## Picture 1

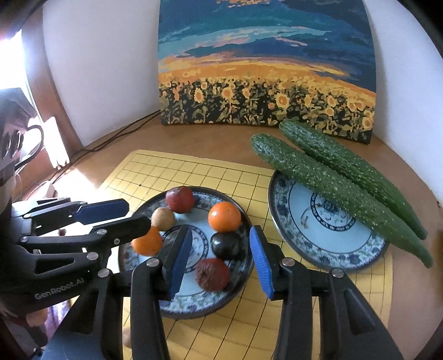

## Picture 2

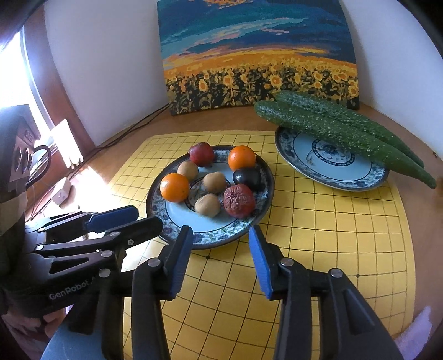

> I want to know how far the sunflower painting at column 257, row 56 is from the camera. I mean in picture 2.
29.5cm or so.
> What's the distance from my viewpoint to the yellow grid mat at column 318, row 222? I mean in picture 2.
The depth is 14.6cm.
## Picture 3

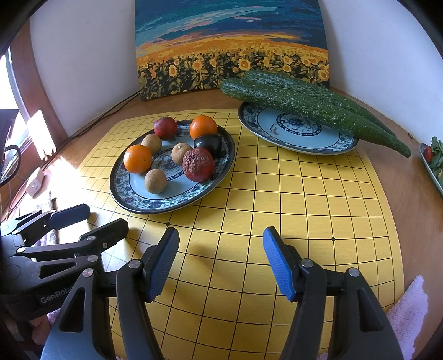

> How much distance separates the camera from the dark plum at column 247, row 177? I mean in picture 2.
It's about 16.9cm away.
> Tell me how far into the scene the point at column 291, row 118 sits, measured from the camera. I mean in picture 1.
Depth: 29.8cm.
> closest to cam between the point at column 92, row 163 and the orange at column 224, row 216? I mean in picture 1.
The orange at column 224, row 216, I think.
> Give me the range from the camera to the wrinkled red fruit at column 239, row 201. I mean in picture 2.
About 14.7cm from the camera.
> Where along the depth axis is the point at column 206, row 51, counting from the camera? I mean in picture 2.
That's 31.2cm.
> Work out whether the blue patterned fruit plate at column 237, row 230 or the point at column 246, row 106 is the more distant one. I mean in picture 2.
The farther one is the point at column 246, row 106.
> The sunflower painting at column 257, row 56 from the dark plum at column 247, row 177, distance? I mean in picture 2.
Around 31.6cm.
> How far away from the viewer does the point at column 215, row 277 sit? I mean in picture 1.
Close to 11.9cm.
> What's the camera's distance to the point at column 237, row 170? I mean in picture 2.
18.0cm or so.
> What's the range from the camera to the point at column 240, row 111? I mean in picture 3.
Depth: 22.0cm.
